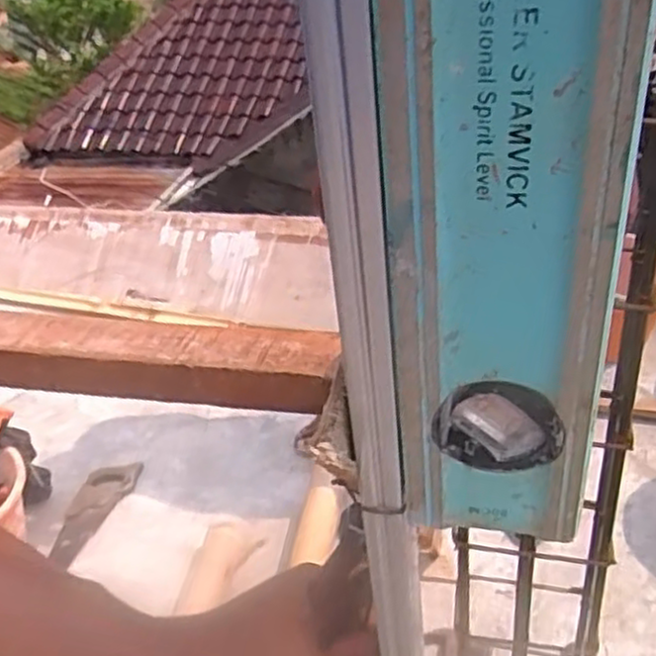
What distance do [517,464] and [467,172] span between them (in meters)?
0.110

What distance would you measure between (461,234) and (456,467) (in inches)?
3.67

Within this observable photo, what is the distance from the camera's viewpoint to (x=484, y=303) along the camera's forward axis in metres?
0.197

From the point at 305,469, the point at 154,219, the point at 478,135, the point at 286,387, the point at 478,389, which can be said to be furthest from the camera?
the point at 154,219

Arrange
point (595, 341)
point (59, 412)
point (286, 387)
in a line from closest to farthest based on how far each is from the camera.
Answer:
point (595, 341) < point (286, 387) < point (59, 412)

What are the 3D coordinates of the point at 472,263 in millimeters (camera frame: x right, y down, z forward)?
(39, -17, 190)

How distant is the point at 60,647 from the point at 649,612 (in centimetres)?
131.2

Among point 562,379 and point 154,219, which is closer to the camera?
point 562,379

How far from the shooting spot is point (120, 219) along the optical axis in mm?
2525

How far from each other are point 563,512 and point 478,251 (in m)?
0.107

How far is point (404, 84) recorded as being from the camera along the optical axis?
159 millimetres

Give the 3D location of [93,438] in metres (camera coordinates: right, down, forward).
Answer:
(-0.591, 0.277, 1.915)

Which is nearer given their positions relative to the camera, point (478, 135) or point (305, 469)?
point (478, 135)

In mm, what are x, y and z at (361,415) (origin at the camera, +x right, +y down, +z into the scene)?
(12, 28, 239)

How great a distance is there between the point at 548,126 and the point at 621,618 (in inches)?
56.26

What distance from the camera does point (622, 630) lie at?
133.9 centimetres

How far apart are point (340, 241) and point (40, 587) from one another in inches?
9.48

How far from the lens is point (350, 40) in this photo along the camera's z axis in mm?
159

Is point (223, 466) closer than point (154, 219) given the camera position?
Yes

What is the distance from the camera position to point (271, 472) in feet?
5.908

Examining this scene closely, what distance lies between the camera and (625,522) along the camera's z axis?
1.532 meters

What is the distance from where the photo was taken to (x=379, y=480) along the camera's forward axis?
10.18 inches

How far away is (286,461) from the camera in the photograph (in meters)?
1.811
